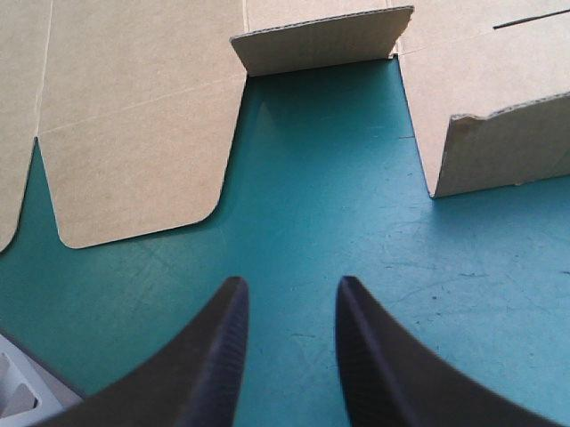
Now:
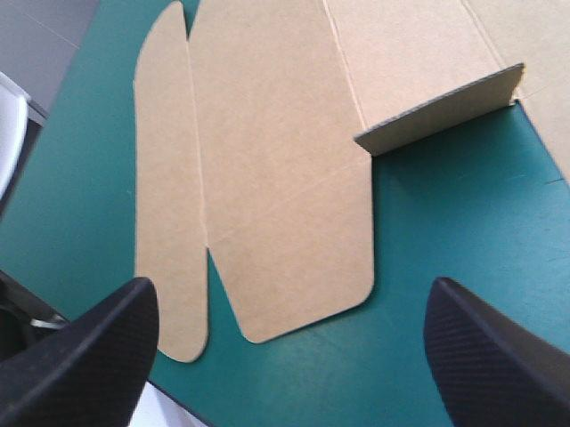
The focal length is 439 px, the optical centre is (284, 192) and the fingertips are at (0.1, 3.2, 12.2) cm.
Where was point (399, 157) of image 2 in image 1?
[275, 84]
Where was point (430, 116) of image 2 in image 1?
[314, 41]
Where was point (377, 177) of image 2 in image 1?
[248, 100]
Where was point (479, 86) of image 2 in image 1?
[367, 19]
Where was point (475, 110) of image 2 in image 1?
[357, 52]
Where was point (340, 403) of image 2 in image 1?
[153, 316]
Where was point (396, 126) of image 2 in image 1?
[278, 40]
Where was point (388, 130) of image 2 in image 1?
[269, 42]
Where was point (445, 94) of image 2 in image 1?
[334, 17]
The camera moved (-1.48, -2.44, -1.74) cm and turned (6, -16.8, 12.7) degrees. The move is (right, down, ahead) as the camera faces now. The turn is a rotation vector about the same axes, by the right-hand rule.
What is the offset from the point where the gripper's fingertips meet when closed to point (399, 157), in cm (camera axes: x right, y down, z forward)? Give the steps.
Match in image 1: (275, 84)
Lens distortion: small
Corrected for the turn = (275, 84) rotated by (-6, 16.8, -12.7) degrees = (385, 119)
Parallax in y = 119 - 157 = -38 px
Pixels from centre = 119 - 192 = -73 px
Depth = (focal length × move down - pixels from centre × move ahead) / parallax = (439 × (-2.44) - (-73) × (-1.74)) / (-38) = (-1071.16 - 127.02) / (-38) = -1198.18 / (-38) = 31.5 cm
Right of the camera = (x - centre x) × depth / focal length = (399 - 284) × 31.5 / 439 = 8.3 cm
Down from the camera = (y - centre y) × depth / focal length = (157 - 192) × 31.5 / 439 = -2.5 cm
Offset = (right, down, depth) - fingertips = (8.3, -2.5, 31.5) - (0.1, 3.2, 12.2) = (8.2, -5.7, 19.3) cm
If I closed now, would that point be between the fingertips? no
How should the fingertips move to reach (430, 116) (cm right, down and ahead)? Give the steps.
Match in image 1: (314, 41)
Lens distortion: small
Corrected for the turn = (314, 41) rotated by (-6, 16.8, -12.7) degrees = (415, 67)
Parallax in y = 67 - 116 = -49 px
Pixels from centre = 67 - 192 = -125 px
Depth = (focal length × move down - pixels from centre × move ahead) / parallax = (439 × (-2.44) - (-125) × (-1.74)) / (-49) = (-1071.16 - 217.5) / (-49) = -1288.66 / (-49) = 26.3 cm
Right of the camera = (x - centre x) × depth / focal length = (430 - 284) × 26.3 / 439 = 8.7 cm
Down from the camera = (y - centre y) × depth / focal length = (116 - 192) × 26.3 / 439 = -4.6 cm
Offset = (right, down, depth) - fingertips = (8.7, -4.6, 26.3) - (0.1, 3.2, 12.2) = (8.6, -7.8, 14.1) cm
If I closed now, would that point be between the fingertips? no
